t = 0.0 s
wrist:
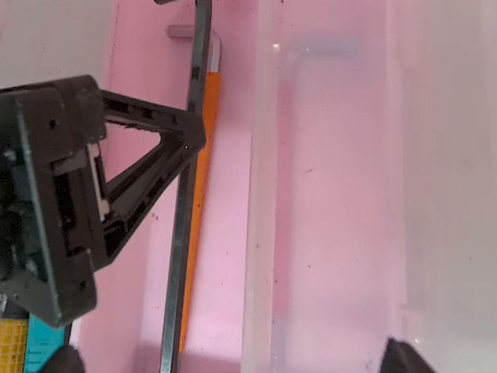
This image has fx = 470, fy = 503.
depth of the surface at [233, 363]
288 mm
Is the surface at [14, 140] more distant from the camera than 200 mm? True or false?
False
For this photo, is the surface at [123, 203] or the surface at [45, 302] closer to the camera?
The surface at [45, 302]
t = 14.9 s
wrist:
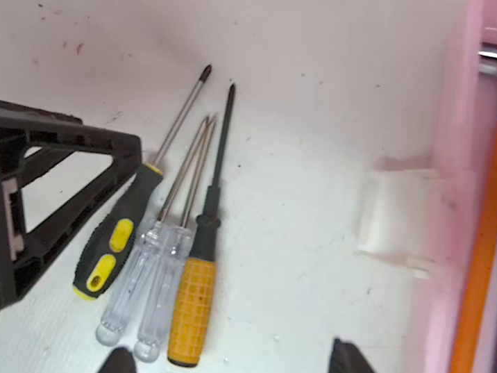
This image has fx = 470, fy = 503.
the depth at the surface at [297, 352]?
294 mm
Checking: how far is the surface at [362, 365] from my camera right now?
90 mm
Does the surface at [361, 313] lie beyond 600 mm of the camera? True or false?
False
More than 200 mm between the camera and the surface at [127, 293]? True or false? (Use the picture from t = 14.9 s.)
True
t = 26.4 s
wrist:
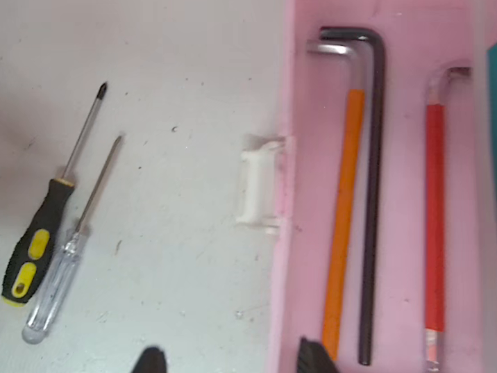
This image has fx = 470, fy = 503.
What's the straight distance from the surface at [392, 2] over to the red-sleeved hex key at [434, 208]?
131 mm
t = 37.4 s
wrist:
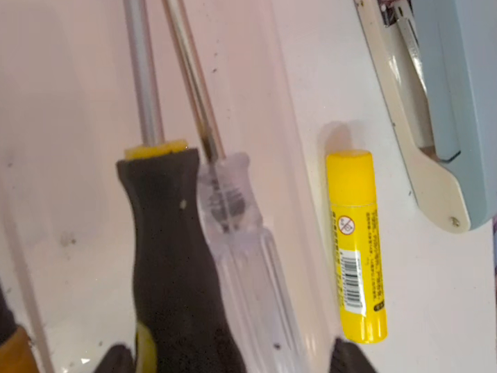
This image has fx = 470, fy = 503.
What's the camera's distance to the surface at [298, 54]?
259 mm
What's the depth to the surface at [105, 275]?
223 mm
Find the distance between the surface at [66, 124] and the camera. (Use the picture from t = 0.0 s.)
134 mm
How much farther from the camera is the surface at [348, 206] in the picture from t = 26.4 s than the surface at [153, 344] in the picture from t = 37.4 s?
209 mm
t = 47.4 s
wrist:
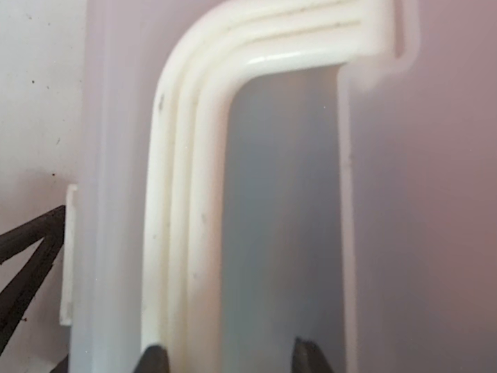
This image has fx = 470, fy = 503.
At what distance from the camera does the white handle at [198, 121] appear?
101 mm
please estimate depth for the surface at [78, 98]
258 mm
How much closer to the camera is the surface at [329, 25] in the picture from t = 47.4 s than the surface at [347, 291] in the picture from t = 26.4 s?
219 mm
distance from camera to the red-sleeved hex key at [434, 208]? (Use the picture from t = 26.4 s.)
301 mm
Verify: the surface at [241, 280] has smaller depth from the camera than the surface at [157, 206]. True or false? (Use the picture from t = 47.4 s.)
False
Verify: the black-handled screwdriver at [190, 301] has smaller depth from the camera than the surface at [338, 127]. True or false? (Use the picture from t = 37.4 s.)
True
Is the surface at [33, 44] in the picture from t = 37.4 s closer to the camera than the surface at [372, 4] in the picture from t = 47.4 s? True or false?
False
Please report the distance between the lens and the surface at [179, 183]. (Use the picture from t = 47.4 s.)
103 mm
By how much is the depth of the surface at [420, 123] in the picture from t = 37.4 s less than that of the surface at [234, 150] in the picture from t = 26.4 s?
44 mm
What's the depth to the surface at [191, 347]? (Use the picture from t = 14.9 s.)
281 mm
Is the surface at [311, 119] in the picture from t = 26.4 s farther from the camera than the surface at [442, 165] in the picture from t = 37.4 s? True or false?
True
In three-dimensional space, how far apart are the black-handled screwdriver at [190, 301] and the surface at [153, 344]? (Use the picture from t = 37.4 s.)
11 mm
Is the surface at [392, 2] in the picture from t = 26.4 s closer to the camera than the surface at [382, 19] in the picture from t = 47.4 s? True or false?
False
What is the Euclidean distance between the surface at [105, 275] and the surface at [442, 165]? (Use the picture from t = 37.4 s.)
197 mm
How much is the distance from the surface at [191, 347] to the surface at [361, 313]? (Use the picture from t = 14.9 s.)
100 mm
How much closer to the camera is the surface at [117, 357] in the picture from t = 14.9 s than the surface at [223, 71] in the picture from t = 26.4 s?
245 mm
